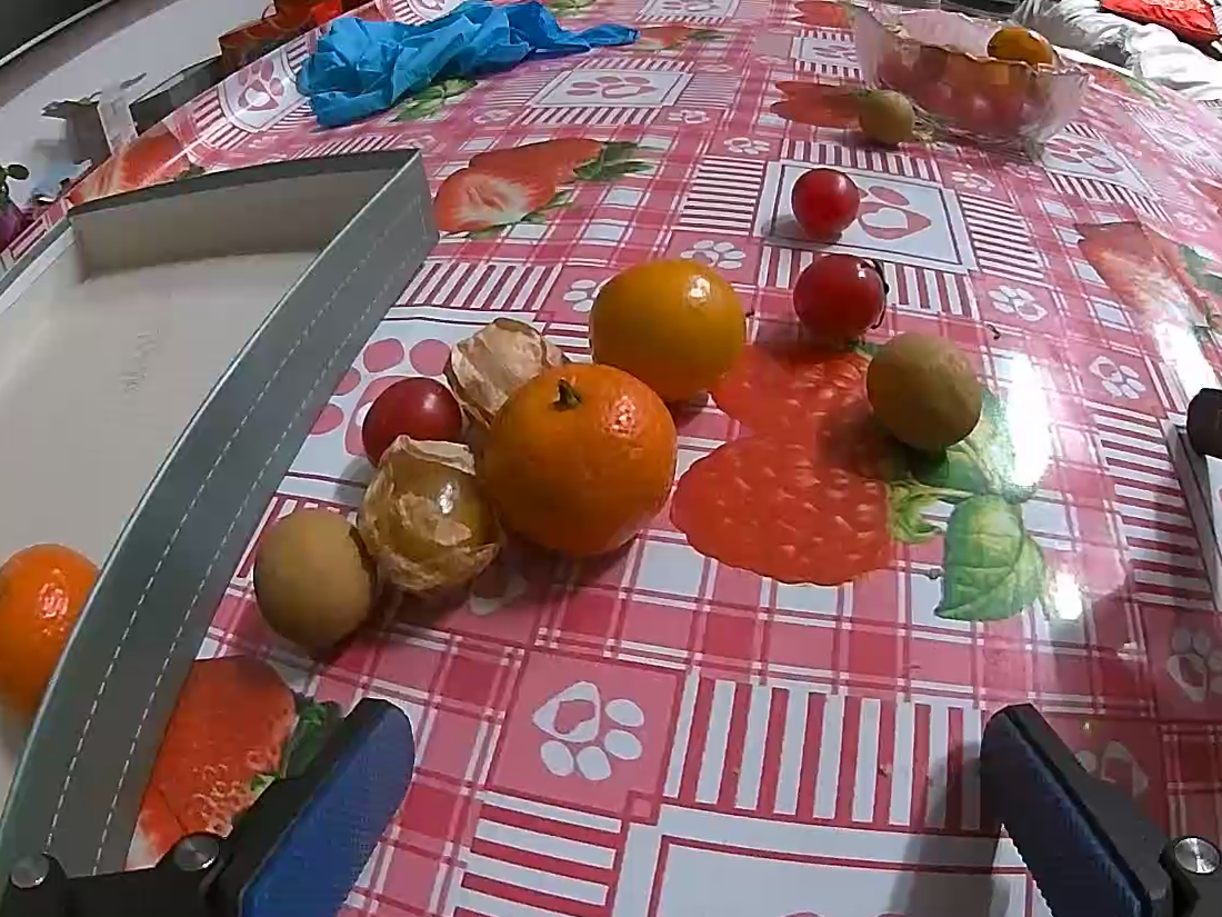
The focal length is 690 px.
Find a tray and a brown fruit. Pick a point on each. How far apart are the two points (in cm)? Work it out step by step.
Tray: pixel (161, 355), depth ≈ 17.4 cm
Brown fruit: pixel (925, 390), depth ≈ 14.0 cm
Gap across the image ≈ 22.9 cm
Depth gap = 17.4 - 14.0 = 3.4 cm
Total distance = √(gap across the image² + depth gap²) = √(22.9² + 3.4²) = 23.2 cm
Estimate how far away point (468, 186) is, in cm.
24.0
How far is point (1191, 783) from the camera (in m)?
0.103
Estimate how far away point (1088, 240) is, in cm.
22.7
